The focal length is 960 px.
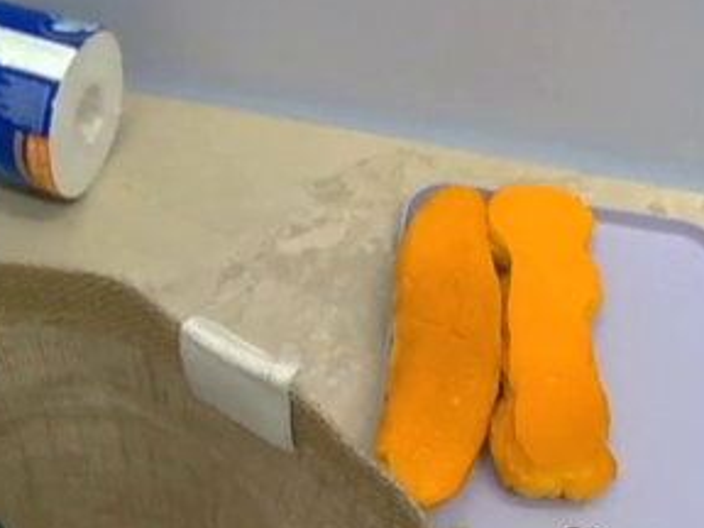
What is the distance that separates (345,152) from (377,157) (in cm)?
2.2

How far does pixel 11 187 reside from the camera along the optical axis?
2.051 feet

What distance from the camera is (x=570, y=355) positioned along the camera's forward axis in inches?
21.44

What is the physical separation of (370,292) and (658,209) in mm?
221

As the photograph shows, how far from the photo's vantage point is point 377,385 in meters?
0.560

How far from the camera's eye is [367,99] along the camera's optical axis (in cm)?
68.9

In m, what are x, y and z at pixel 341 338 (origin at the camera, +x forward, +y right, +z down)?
(0.578, -0.007, 0.046)

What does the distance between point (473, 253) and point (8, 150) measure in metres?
0.281

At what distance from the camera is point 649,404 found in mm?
566

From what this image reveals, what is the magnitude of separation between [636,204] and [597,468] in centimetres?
23.4

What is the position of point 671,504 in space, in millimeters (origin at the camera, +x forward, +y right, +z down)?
(525, 180, 135)

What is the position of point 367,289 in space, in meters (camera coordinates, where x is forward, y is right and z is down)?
(0.604, 0.010, 0.017)

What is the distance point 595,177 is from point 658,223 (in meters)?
0.059

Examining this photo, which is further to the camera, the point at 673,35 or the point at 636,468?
the point at 673,35

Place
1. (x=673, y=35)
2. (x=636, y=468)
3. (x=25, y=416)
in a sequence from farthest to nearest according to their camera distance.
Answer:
1. (x=673, y=35)
2. (x=636, y=468)
3. (x=25, y=416)

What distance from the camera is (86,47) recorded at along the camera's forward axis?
0.575m

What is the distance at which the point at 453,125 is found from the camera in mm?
691

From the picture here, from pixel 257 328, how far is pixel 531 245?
176 mm

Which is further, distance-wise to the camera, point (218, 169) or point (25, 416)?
point (218, 169)

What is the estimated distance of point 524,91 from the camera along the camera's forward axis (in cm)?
66.5

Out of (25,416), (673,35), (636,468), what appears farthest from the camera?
(673,35)

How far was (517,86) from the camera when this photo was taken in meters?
0.663
